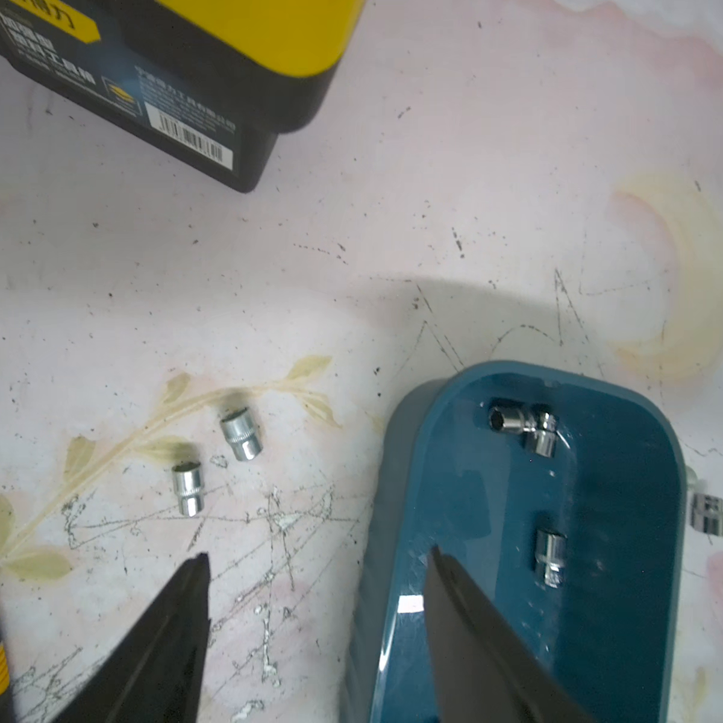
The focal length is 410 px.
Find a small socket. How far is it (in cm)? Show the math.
Location: (240, 430)
Edges: (233, 413), (251, 458)
Apparent size = √((251 − 233)² + (458 − 413)²) = 48 px
Physical size ≈ 2.5 cm
Distance from the camera = focal length × physical size ÷ apparent size = 410 × 2.5 ÷ 48 = 21.4 cm
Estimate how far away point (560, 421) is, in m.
0.269
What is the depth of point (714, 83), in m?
0.332
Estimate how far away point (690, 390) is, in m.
0.313
